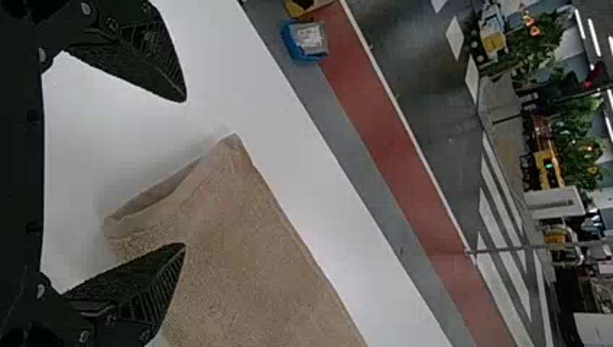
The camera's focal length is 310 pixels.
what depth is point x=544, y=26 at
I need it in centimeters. Approx. 695.7 cm
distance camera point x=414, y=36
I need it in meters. Approx. 3.968 m
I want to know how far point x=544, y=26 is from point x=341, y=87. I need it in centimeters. Approx. 743.6 cm
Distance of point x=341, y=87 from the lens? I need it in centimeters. Approx. 223.1 cm
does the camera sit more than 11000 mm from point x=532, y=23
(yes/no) No
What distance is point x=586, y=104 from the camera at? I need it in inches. Approx. 305.8 in
